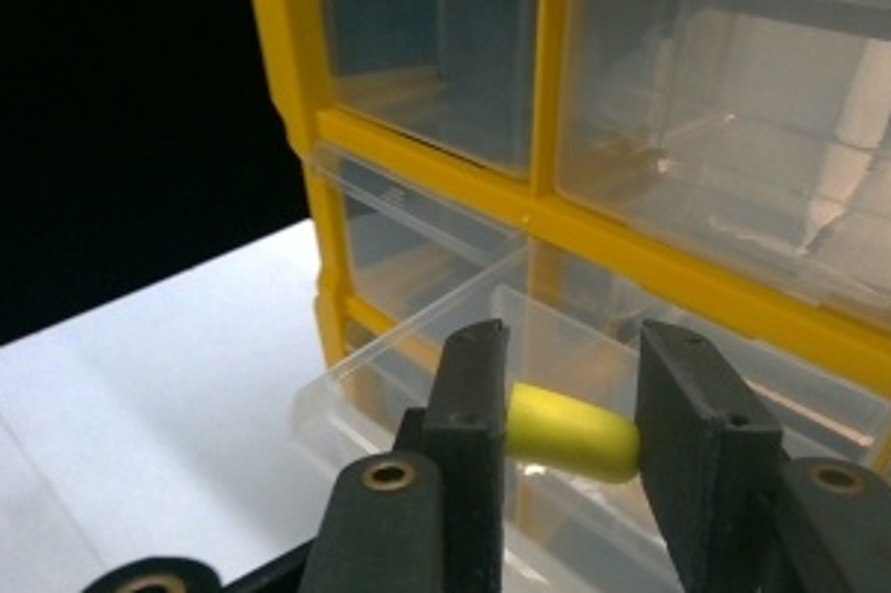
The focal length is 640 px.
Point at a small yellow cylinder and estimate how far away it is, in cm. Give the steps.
Position in the image: (570, 435)
Opposite edges: (563, 469), (580, 403)
Apparent span = sqrt((580 - 563)**2 + (469 - 403)**2) = 68 px
True span ~ 1.0 cm
Distance = focal length * true span / apparent span = 640 * 1.0 / 68 = 9.4 cm
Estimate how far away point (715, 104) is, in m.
0.16
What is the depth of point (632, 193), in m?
0.19
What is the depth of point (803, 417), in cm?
17.7
